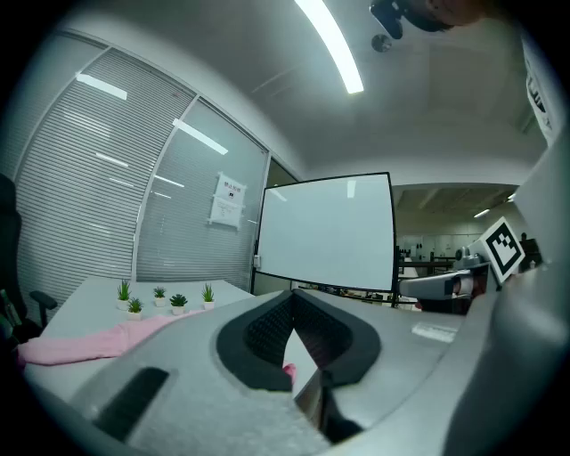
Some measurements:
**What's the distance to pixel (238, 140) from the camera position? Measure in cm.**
129.8

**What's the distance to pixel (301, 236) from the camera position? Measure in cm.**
113.7

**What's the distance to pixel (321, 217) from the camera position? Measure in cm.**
108.6

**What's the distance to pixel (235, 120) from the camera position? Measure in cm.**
120.3

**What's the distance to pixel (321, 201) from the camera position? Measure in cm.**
111.1

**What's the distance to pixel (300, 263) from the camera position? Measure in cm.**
109.3

